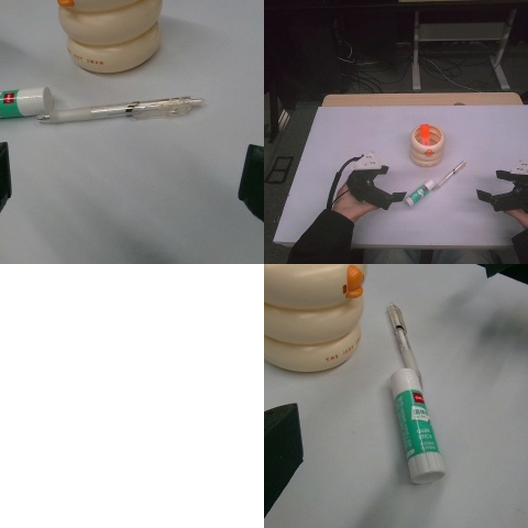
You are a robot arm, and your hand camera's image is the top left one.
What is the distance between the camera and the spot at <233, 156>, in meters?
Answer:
0.179 m
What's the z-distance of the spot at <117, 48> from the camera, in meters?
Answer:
0.222 m
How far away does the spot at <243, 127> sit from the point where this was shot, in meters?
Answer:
0.194 m
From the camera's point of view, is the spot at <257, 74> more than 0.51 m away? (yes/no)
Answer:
no
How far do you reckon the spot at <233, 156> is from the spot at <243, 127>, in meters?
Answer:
0.029 m
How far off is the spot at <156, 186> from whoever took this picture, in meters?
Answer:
0.168 m
